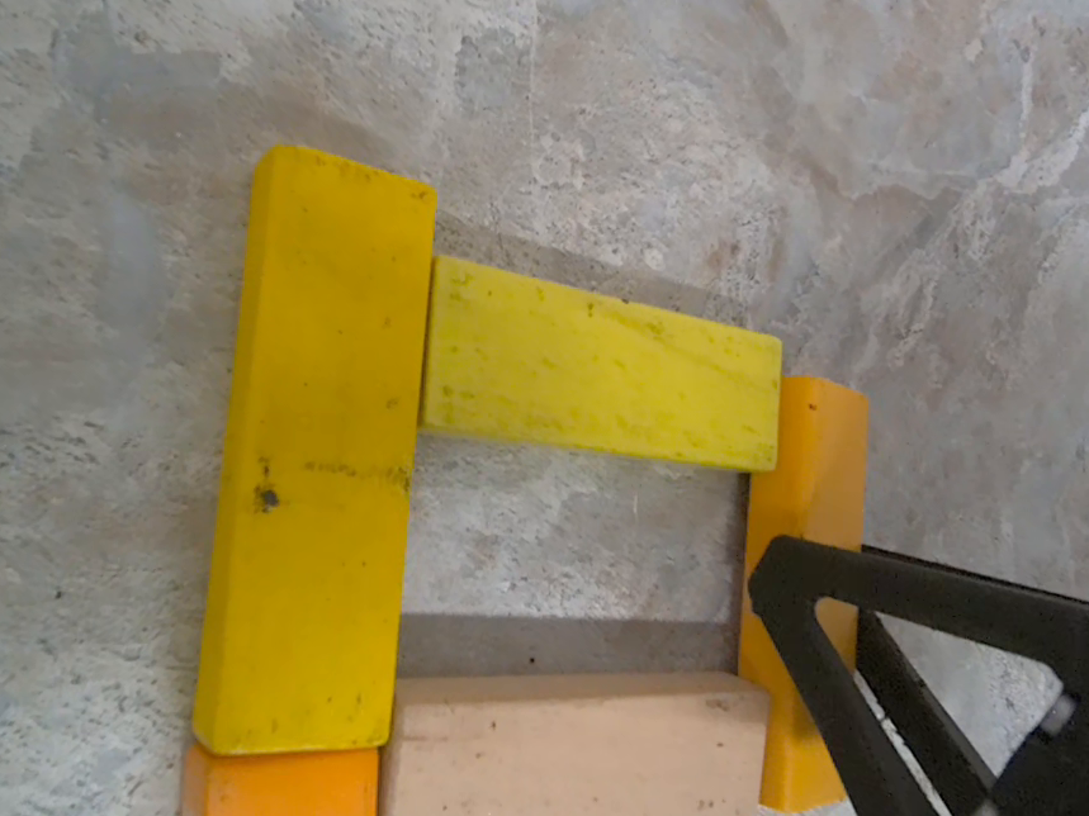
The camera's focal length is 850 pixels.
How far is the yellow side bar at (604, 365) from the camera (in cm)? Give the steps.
Physical size ≈ 2.7 cm
Endpoints: (593, 448), (613, 299)
Size in pixels = √((613 − 593)² + (448 − 299)²) = 150 px
Depth = focal length × physical size / size in pixels = 850 × 2.7 / 150 = 15.3 cm
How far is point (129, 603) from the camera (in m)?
0.13
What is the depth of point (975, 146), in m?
0.26
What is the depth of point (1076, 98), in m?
0.29
